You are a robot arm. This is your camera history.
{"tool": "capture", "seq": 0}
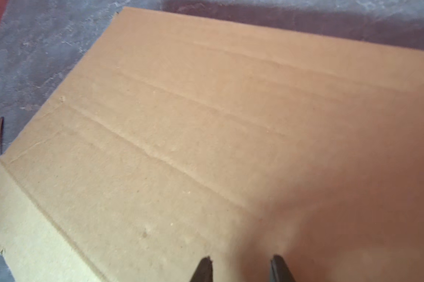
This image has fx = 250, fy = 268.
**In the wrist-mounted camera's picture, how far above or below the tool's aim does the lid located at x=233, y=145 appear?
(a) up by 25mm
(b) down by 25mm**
a

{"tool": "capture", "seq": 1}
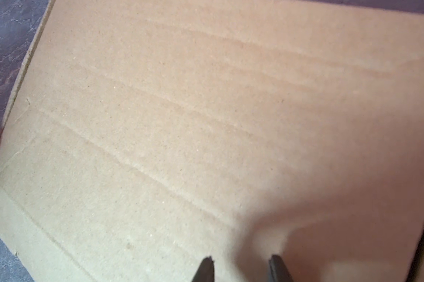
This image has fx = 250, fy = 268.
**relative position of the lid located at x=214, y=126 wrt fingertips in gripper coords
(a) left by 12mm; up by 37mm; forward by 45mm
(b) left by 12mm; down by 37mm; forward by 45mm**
a

